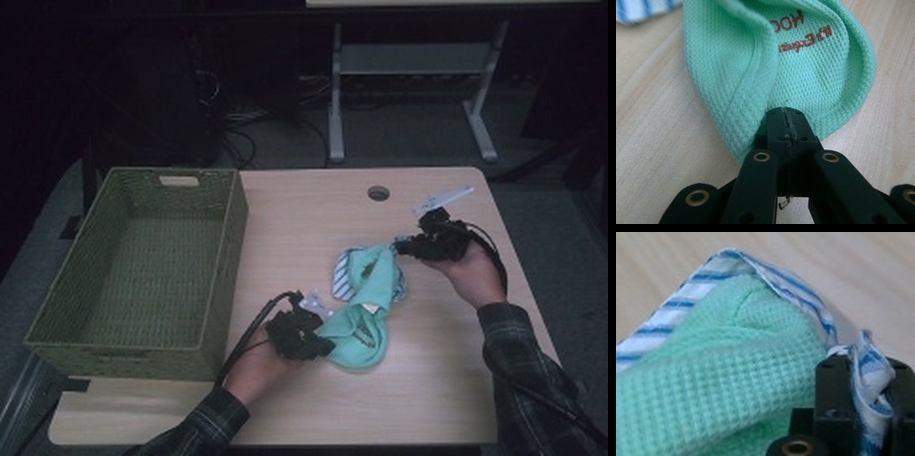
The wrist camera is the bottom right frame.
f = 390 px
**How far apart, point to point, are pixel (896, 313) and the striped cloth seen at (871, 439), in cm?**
Roughly 12.8 cm.

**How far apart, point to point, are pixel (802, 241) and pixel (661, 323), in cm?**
Roughly 9.3 cm.

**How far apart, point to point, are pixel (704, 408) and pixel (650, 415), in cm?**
Roughly 1.5 cm.

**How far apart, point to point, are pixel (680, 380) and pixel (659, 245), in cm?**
Roughly 14.6 cm.

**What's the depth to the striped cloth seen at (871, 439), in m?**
Roughly 0.082 m.

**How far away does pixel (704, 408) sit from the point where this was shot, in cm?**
Roughly 12.0 cm.

